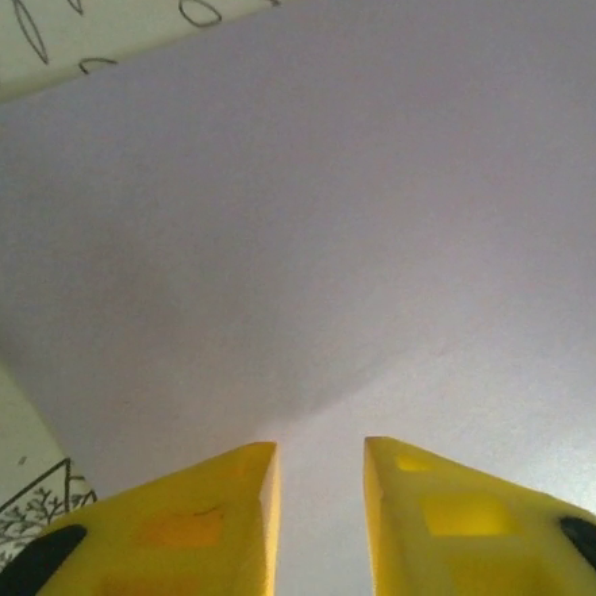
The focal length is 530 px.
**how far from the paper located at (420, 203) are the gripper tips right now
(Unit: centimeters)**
5 centimeters

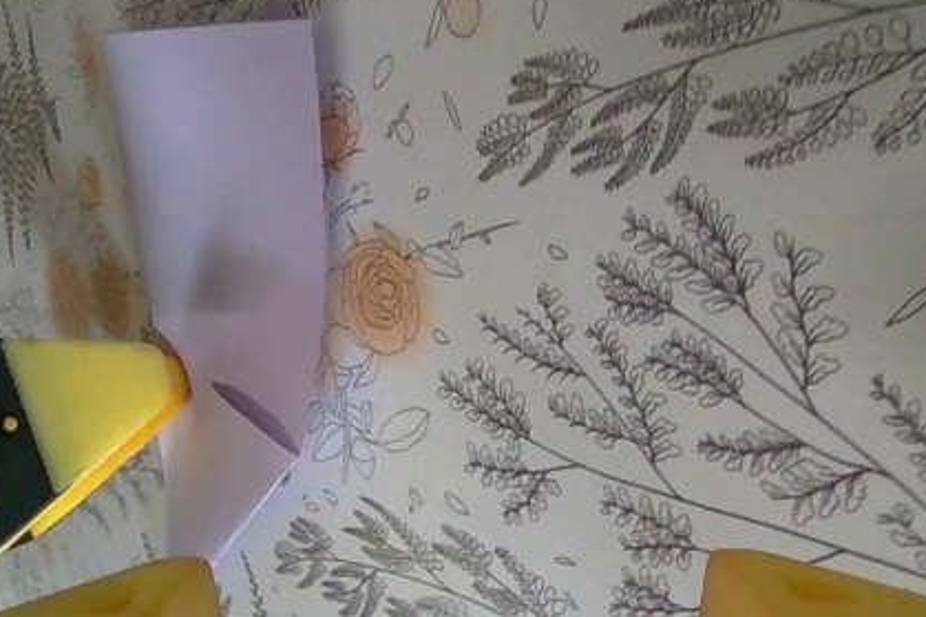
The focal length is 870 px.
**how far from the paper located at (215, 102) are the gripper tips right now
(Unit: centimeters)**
17 centimeters

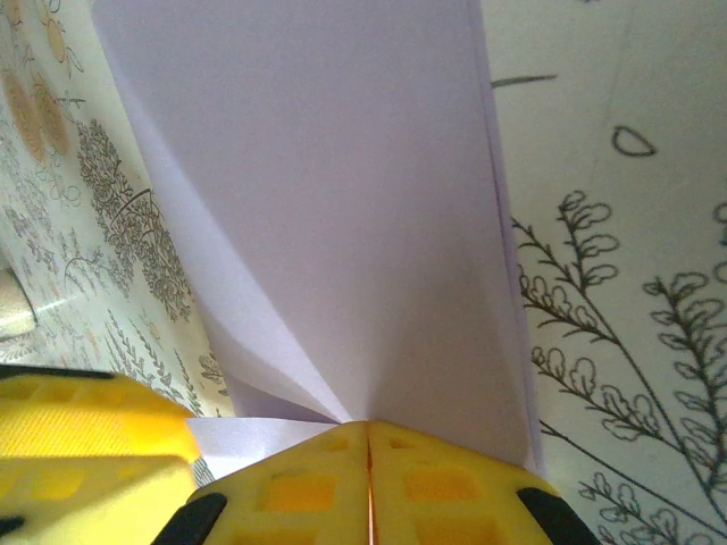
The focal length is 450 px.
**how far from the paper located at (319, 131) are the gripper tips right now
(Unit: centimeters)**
6 centimeters

